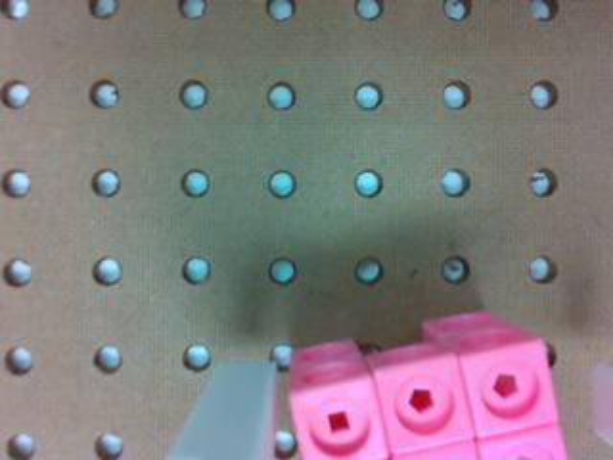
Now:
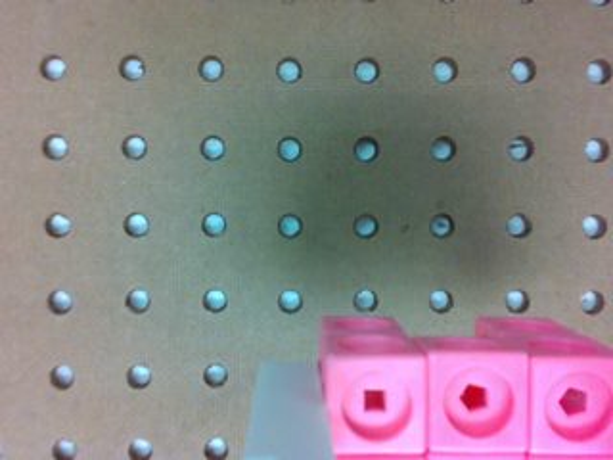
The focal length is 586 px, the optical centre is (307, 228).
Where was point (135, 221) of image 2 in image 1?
[105, 267]
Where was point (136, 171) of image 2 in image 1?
[108, 210]
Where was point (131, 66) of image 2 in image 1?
[103, 91]
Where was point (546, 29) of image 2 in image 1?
[569, 50]
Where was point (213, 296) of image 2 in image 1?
[195, 352]
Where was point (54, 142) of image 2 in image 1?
[15, 178]
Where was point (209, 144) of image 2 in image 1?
[191, 179]
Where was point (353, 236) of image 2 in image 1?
[354, 282]
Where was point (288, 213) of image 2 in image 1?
[280, 257]
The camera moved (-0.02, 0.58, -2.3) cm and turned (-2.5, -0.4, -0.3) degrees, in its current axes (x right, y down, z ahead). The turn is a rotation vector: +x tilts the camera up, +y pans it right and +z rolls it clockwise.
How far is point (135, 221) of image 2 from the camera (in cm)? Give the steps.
In image 1: (105, 267)
Lens distortion: small
With the camera's turn undone = (105, 267) rotated by (2.5, 0.4, 0.3) degrees = (110, 240)
Parallax in x = 110 − 135 = -25 px
Pixels from centre = 110 − 307 = -197 px
Depth = (focal length × move right − pixels from centre × move ahead) / parallax = (586 × (-0.02) − (-197) × (-2.3)) / (-25) = (-11.72 − 453.1) / (-25) = -464.82 / (-25) = 18.6 cm
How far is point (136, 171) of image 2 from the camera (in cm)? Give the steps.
In image 1: (108, 210)
Lens distortion: small
With the camera's turn undone = (108, 210) rotated by (2.5, 0.4, 0.3) degrees = (112, 183)
Parallax in x = 112 − 136 = -24 px
Pixels from centre = 112 − 307 = -195 px
Depth = (focal length × move right − pixels from centre × move ahead) / parallax = (586 × (-0.02) − (-195) × (-2.3)) / (-24) = (-11.72 − 448.5) / (-24) = -460.22 / (-24) = 19.2 cm
